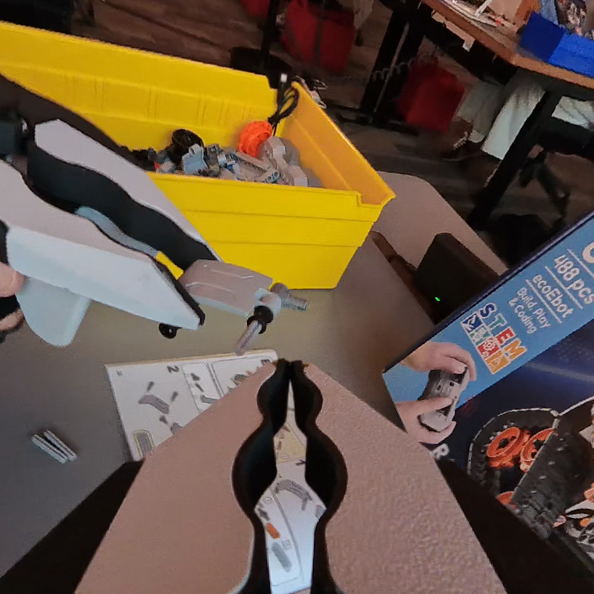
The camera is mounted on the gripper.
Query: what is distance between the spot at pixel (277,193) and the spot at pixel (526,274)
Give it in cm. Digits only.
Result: 17.8
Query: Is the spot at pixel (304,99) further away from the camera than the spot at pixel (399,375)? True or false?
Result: true
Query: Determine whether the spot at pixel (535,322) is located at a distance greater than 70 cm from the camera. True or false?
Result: false
